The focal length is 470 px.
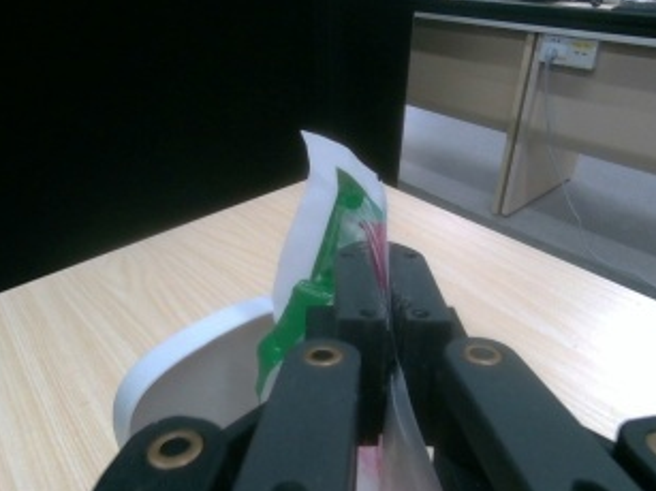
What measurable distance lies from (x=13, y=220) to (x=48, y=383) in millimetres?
559

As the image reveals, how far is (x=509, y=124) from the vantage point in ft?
5.547

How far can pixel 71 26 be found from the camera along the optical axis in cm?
75.2

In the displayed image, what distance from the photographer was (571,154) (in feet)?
6.470

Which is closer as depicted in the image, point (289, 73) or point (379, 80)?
point (289, 73)

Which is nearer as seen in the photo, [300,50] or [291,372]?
[291,372]

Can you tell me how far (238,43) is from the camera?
3.306 feet

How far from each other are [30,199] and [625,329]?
0.878 m

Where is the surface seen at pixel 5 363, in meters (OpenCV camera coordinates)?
(-0.261, 0.096, 0.374)

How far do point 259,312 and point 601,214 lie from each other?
2039mm

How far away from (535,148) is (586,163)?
661mm

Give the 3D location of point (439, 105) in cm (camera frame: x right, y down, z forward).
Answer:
(45.7, -57.5, 190.8)

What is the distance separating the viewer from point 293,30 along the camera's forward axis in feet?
3.658

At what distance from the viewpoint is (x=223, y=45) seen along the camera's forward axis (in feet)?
3.219

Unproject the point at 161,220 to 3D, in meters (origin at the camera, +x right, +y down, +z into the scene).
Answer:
(-0.355, -0.052, 0.992)

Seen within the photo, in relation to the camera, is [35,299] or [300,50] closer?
[35,299]

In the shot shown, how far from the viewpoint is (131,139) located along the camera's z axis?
35.08 inches

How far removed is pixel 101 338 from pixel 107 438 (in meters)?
0.106

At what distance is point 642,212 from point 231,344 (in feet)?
7.032

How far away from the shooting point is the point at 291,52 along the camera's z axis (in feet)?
3.694

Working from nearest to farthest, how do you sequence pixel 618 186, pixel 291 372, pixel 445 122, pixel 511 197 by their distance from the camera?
1. pixel 291 372
2. pixel 511 197
3. pixel 618 186
4. pixel 445 122

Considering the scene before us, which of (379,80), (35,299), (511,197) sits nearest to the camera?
(35,299)

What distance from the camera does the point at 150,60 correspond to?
87.0cm
